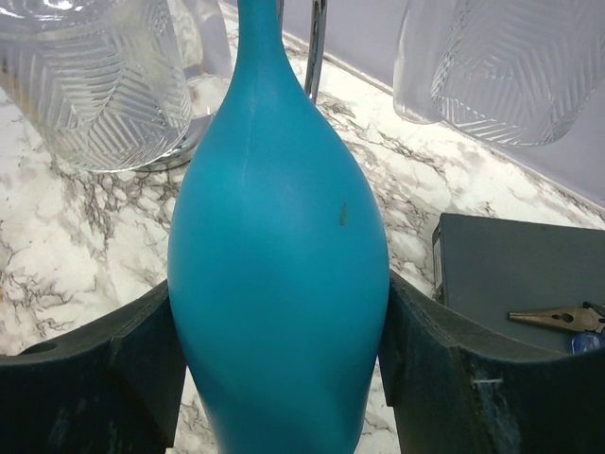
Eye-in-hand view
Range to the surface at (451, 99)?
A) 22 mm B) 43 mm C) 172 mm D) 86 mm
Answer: C
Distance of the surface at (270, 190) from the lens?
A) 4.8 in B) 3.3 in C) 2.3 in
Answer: B
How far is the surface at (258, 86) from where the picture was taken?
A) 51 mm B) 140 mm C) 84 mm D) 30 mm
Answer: C
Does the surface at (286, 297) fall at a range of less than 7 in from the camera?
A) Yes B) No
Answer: A
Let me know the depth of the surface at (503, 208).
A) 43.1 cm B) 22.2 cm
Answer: A
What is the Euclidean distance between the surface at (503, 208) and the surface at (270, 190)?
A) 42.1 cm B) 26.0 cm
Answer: A
